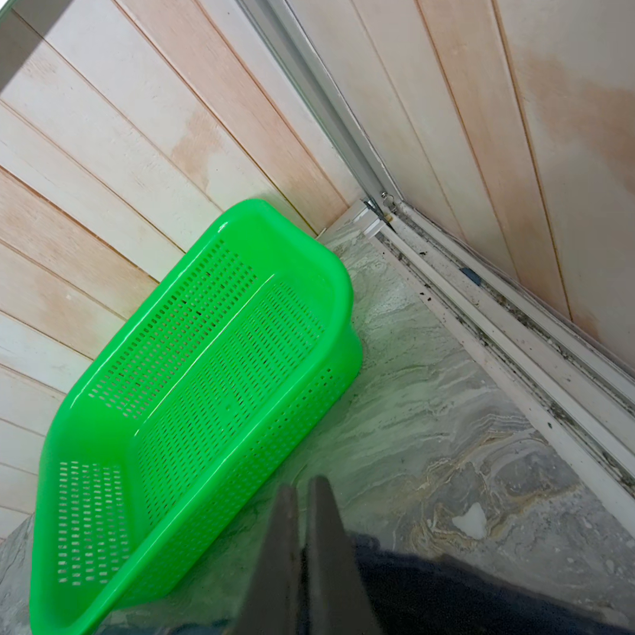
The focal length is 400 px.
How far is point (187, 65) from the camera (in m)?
0.396
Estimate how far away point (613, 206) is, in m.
0.192
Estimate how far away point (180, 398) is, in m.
0.500
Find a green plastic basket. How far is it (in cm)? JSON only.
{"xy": [234, 358], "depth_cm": 47.7}
